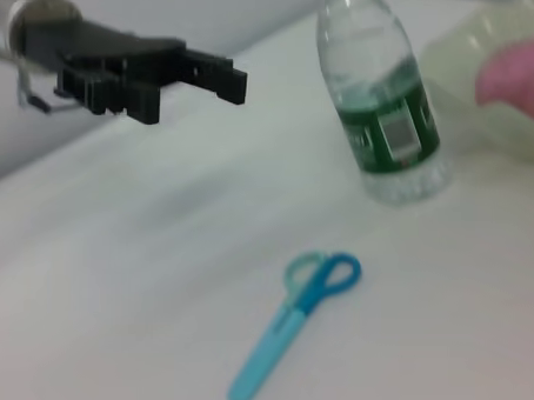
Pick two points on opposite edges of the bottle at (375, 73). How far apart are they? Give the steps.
Actual span ≈ 5.8 cm
Edge pixels: (330, 91), (416, 59)
Span in pixels = √((416 − 330)² + (91 − 59)²) = 92 px
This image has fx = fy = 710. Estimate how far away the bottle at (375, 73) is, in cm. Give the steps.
Distance = focal length × actual span ÷ span in pixels = 710 × 5.8 ÷ 92 = 44.8 cm
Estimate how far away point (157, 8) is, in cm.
88.6
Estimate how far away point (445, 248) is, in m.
0.430
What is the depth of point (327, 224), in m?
0.502
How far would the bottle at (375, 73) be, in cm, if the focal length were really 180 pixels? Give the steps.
Distance = focal length × actual span ÷ span in pixels = 180 × 5.8 ÷ 92 = 11.3 cm
